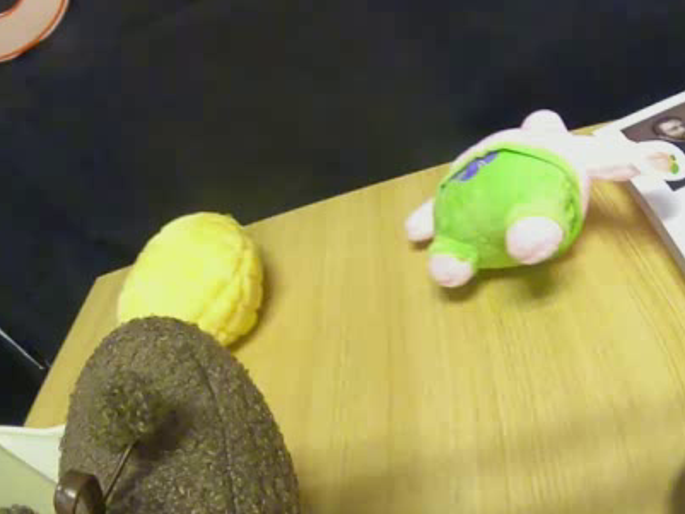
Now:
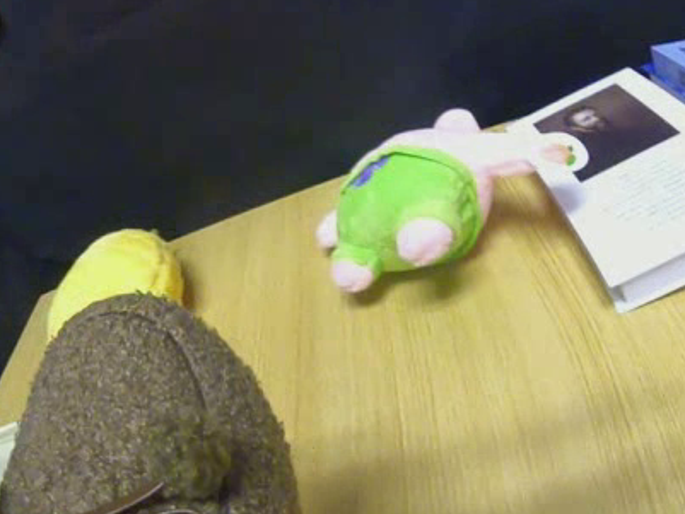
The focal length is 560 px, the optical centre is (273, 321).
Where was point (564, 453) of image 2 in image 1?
[662, 455]
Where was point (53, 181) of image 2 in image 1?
[120, 163]
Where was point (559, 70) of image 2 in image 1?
[638, 79]
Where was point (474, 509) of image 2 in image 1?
[565, 505]
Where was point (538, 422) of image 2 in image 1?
[637, 425]
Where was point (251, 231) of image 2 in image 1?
[331, 222]
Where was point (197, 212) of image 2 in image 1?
[277, 199]
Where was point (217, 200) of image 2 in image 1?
[299, 188]
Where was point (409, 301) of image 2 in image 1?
[503, 299]
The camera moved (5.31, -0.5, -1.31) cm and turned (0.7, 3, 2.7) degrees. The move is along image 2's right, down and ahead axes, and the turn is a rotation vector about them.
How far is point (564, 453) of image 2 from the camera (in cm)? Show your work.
Match in image 1: (662, 455)
Lens distortion: too large to triangulate
Depth ≈ 30.5 cm
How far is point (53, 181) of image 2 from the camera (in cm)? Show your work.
Match in image 1: (120, 163)
Lens distortion: too large to triangulate
Depth ≈ 77.6 cm
